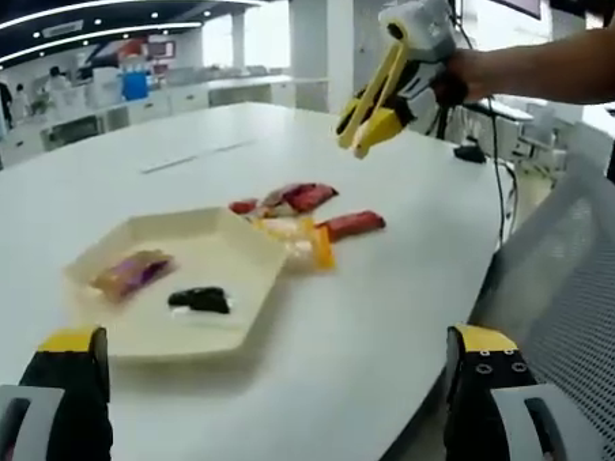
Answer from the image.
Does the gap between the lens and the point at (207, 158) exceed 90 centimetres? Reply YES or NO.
NO

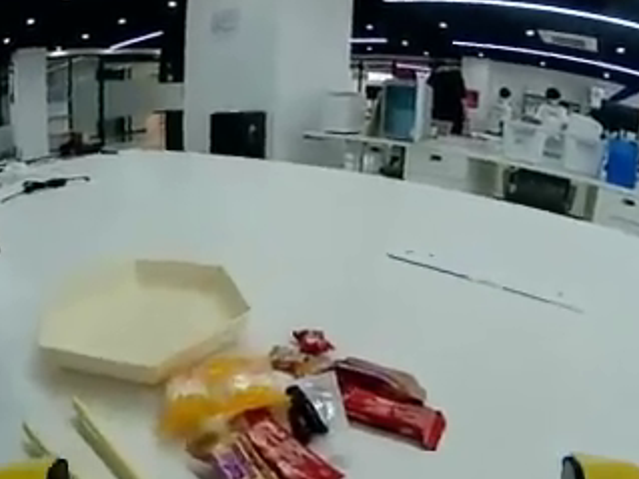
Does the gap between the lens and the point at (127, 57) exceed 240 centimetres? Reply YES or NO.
YES

